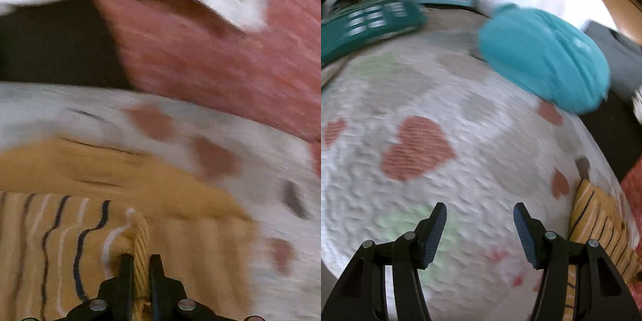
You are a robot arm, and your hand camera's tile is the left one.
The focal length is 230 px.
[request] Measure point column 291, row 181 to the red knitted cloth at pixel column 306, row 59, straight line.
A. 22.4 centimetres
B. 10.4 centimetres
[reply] A
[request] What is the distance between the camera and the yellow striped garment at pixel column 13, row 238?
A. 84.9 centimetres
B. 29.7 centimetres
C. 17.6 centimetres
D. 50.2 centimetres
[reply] C
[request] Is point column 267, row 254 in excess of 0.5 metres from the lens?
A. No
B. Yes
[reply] A
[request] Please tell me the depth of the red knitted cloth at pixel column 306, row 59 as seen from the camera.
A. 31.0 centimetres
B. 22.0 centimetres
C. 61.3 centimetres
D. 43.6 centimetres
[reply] A
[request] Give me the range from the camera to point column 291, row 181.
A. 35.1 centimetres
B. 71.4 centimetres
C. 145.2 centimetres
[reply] A
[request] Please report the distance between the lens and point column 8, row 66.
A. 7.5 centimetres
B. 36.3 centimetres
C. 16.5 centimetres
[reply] B
